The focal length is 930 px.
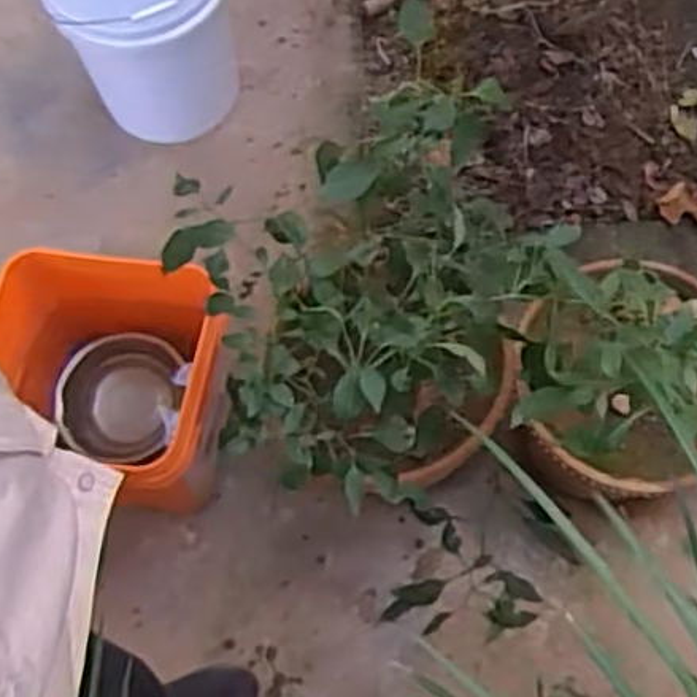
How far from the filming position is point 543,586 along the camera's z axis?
4.666 feet

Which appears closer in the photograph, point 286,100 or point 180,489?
point 180,489

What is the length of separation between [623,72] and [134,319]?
41.07 inches

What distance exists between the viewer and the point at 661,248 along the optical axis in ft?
5.404

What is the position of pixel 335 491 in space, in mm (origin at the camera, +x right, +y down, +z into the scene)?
(-18, 225, 1492)

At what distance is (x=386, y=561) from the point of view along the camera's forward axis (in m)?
1.472

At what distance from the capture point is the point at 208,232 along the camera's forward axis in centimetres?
101.4

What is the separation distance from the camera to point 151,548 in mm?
1494

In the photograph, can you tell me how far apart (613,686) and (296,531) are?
52.5 centimetres

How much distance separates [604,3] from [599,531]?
1.024 meters

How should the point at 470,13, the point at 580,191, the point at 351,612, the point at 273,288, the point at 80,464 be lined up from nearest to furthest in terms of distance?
the point at 80,464 → the point at 273,288 → the point at 351,612 → the point at 580,191 → the point at 470,13

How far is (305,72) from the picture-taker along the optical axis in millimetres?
1798

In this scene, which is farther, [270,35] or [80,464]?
[270,35]

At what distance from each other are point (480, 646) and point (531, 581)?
0.401 feet

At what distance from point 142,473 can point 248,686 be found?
41.5 centimetres

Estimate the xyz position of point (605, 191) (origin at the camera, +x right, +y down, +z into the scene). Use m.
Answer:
(0.470, -0.286, 1.646)

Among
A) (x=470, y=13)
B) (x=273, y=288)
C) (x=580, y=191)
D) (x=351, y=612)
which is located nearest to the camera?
(x=273, y=288)

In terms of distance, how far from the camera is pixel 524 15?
1.802 meters

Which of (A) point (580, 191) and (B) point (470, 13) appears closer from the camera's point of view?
(A) point (580, 191)

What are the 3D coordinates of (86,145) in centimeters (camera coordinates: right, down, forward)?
(-50.3, -39.3, 180.9)

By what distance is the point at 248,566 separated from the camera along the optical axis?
4.874ft

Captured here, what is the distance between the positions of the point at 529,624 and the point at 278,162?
3.081 feet

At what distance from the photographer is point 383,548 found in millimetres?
1479
